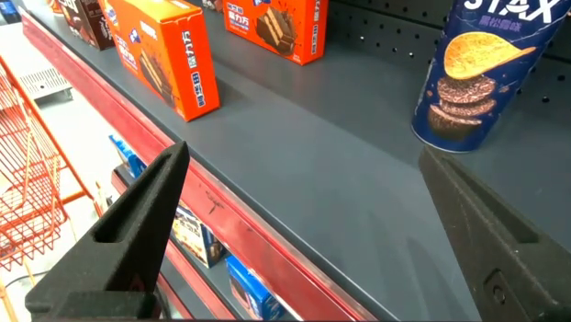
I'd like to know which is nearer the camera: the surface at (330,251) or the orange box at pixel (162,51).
The surface at (330,251).
